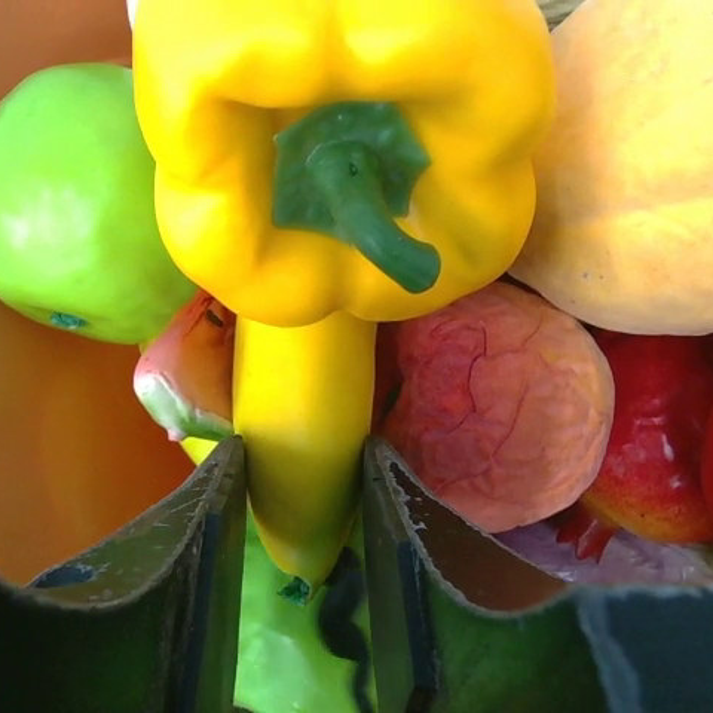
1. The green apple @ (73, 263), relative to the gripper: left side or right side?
left
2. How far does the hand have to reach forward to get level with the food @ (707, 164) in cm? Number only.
1.9
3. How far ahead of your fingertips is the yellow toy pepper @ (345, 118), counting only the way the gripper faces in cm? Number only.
1.4
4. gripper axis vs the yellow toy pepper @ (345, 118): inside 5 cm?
No.
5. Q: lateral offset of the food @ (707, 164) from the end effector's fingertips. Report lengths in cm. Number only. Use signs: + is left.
-7.2
